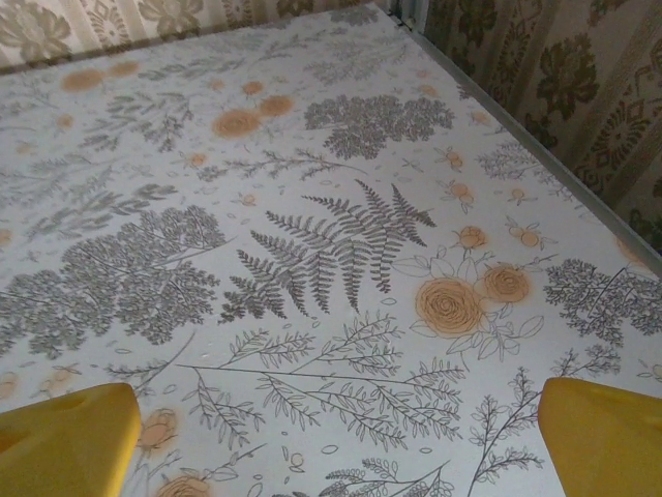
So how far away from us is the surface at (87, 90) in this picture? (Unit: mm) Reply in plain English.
In camera coordinates, the surface at (87, 90) has a depth of 388 millimetres.
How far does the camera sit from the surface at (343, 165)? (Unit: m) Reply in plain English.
From the lens, the surface at (343, 165) is about 0.321 metres away.
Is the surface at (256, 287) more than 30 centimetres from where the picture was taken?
No
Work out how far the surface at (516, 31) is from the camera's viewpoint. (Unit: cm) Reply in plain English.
The distance from the camera to the surface at (516, 31) is 38.5 centimetres.
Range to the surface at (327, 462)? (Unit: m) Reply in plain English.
Measured from the camera, the surface at (327, 462) is 0.195 metres away.
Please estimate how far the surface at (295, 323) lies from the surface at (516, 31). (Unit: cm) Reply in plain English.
The Euclidean distance from the surface at (295, 323) to the surface at (516, 31) measures 35.3 centimetres.
